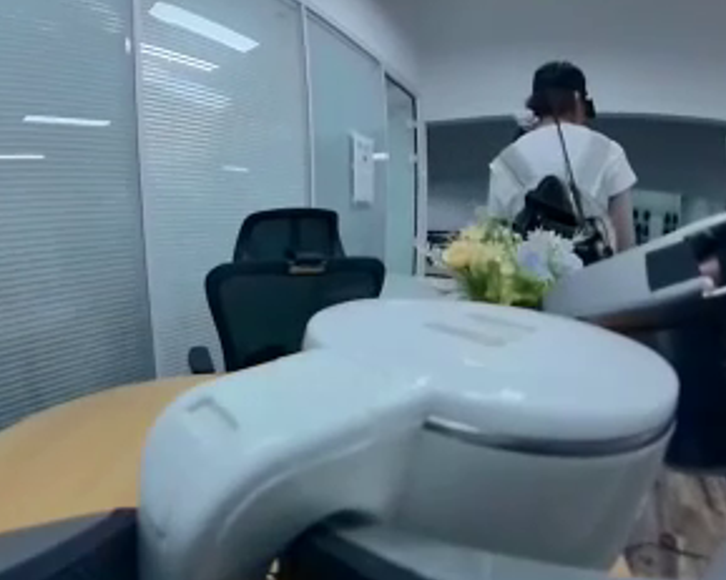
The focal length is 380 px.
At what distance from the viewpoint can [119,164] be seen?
103.3cm

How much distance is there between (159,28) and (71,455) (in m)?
1.469

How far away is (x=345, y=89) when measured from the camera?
242.0 cm

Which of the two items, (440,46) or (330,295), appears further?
(440,46)

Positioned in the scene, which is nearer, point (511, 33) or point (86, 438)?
point (86, 438)

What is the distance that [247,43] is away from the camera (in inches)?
61.83

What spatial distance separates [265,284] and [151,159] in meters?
0.666

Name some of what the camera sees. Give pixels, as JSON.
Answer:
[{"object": "white electric kettle", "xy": [496, 397]}]

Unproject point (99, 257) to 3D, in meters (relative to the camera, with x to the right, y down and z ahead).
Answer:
(-0.807, -0.122, 0.988)

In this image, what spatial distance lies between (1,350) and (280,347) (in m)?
0.823

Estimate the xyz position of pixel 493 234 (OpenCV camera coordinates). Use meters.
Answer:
(0.166, -0.070, 0.507)

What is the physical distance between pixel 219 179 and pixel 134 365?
0.835 m

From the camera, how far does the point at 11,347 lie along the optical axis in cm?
73.1

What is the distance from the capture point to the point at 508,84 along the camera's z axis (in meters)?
3.499

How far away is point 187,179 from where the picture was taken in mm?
1302

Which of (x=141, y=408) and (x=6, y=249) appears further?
(x=6, y=249)

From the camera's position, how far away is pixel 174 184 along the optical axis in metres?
1.249

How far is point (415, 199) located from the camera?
378.3 cm
